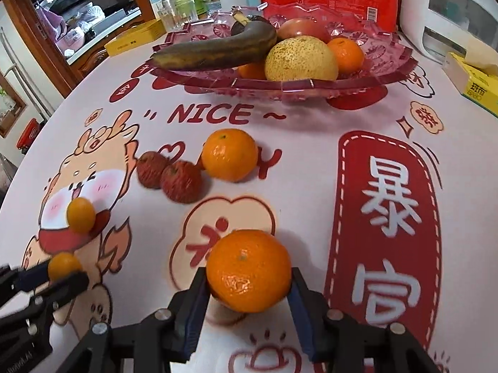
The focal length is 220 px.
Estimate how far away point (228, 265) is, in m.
0.102
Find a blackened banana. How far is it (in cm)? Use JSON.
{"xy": [250, 46], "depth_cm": 14.0}
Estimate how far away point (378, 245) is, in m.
0.131
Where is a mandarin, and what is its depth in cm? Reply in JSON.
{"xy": [248, 267], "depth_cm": 9.9}
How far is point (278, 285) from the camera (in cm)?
10.0
